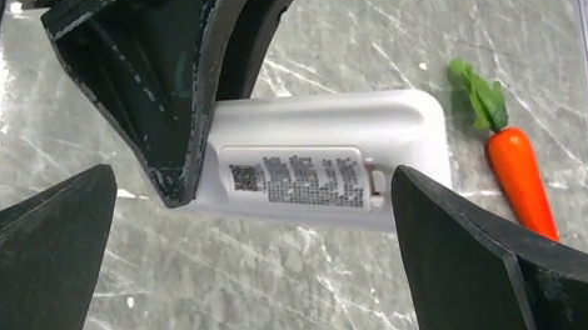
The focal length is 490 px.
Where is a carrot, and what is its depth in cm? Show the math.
Position in the image: (511, 151)
Endpoints: (488, 159), (528, 139)
Apparent size = √((528 - 488)² + (159 - 139)²) = 45 px
Real size ≈ 4.8 cm
Depth = focal length × real size / apparent size = 490 × 4.8 / 45 = 52.3 cm
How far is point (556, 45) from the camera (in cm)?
66.7
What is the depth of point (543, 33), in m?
0.665
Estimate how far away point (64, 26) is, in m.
0.170
